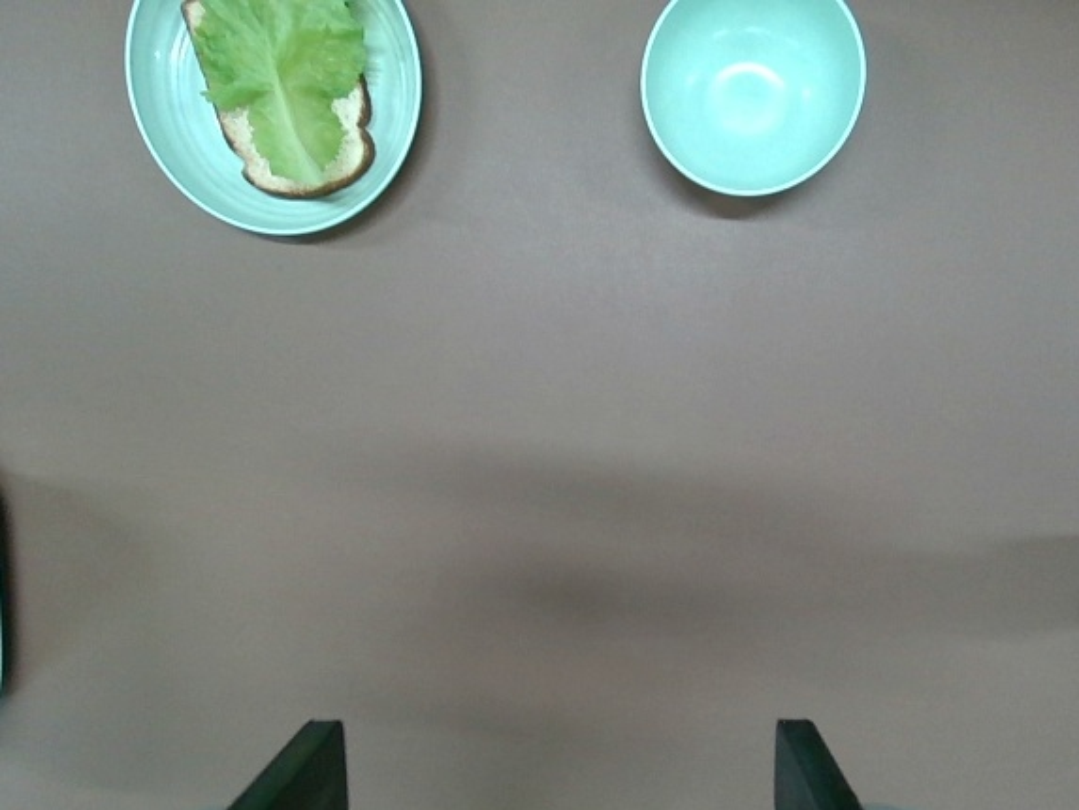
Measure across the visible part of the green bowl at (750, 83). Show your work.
Physical size ≈ 13.4 cm
Edges: (643, 97), (861, 97)
Size in the image = 861 - 643 = 218 px
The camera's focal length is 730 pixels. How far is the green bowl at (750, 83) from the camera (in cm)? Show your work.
Distance from the camera = focal length * physical size / size in the image = 730 * 13.4 / 218 = 44.9 cm
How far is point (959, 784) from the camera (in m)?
0.575
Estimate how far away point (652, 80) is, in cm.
45.8
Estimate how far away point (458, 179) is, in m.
0.508
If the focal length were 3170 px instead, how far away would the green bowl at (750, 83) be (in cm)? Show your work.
Distance from the camera = focal length * physical size / size in the image = 3170 * 13.4 / 218 = 194.9 cm
